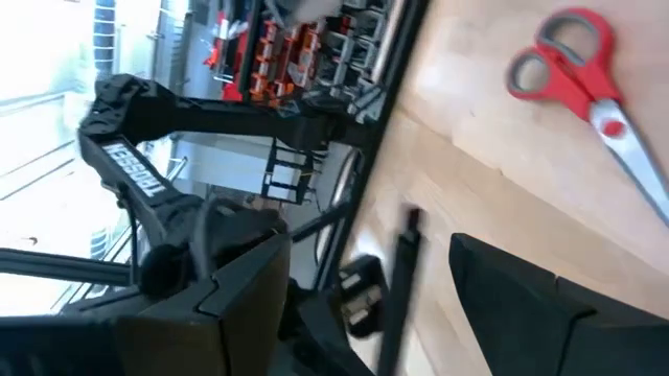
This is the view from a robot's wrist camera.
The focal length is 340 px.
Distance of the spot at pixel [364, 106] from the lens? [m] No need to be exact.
around 0.6 meters
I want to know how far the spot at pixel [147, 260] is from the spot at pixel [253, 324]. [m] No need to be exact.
around 0.2 meters
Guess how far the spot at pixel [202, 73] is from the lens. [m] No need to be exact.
around 4.6 meters
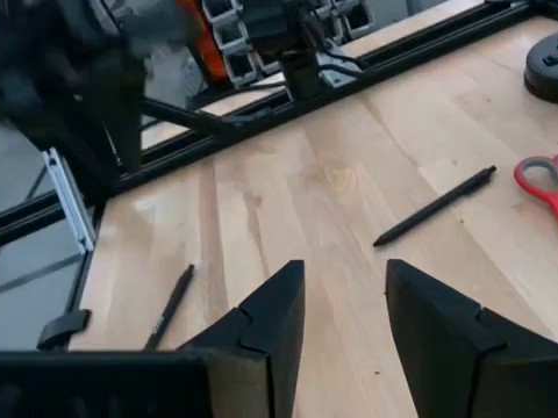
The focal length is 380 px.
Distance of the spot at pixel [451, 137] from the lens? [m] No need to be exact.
around 0.4 meters
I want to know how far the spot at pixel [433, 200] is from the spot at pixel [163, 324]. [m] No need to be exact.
around 0.3 meters
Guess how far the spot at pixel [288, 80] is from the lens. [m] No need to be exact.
around 0.6 meters
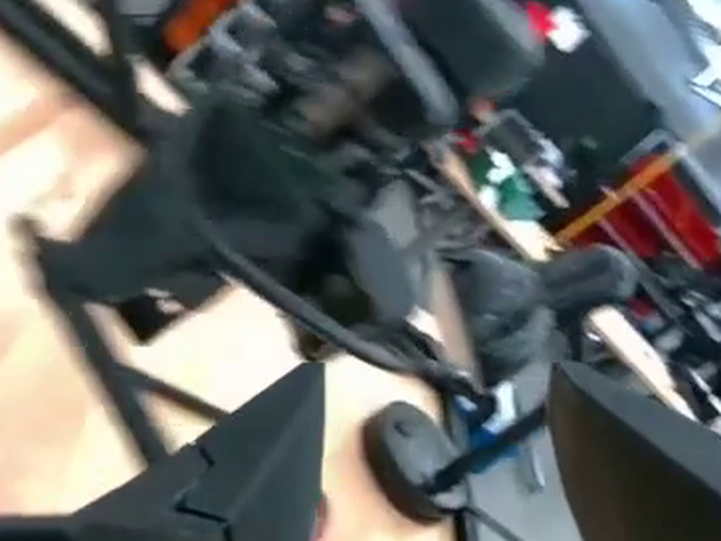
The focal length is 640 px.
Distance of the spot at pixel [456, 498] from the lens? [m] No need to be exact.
around 0.6 meters
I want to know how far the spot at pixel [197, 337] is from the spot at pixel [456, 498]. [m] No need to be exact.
around 0.3 meters
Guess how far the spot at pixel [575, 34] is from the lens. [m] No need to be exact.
around 4.6 meters
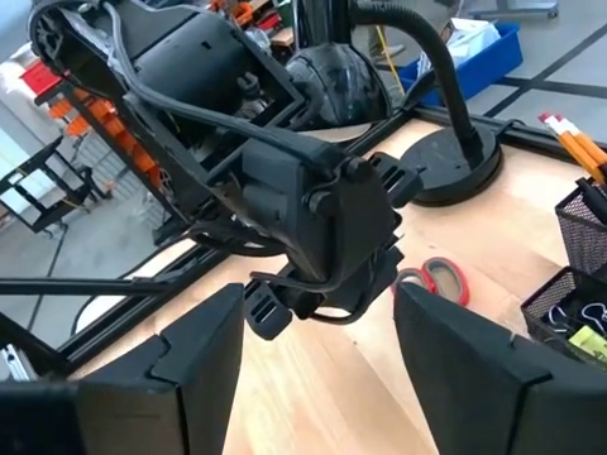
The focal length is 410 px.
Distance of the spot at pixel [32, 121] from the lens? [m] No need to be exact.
around 4.4 meters
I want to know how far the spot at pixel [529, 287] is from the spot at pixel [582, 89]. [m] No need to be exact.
around 1.9 meters
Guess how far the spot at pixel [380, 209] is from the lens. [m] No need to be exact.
around 0.2 meters
